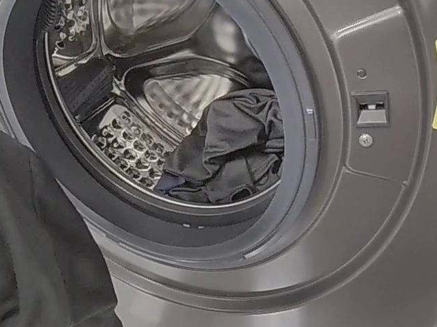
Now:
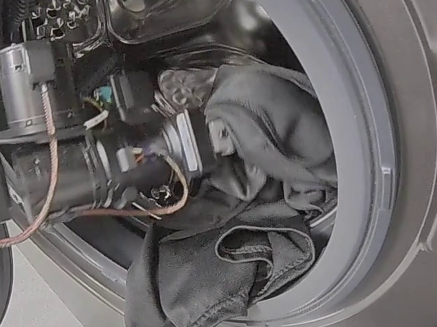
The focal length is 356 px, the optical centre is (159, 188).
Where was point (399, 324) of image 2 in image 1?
[340, 238]
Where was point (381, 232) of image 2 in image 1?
[314, 158]
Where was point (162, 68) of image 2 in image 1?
[147, 77]
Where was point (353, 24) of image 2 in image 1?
[282, 26]
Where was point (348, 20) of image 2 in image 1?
[279, 23]
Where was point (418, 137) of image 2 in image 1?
[327, 90]
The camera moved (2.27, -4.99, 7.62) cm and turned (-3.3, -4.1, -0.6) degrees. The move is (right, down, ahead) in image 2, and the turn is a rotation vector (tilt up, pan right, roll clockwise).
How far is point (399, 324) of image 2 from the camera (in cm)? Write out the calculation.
Match in image 1: (340, 238)
Lens distortion: too large to triangulate
Depth ≈ 16.5 cm
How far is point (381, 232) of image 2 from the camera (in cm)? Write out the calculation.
Match in image 1: (314, 158)
Lens distortion: too large to triangulate
Depth ≈ 13.6 cm
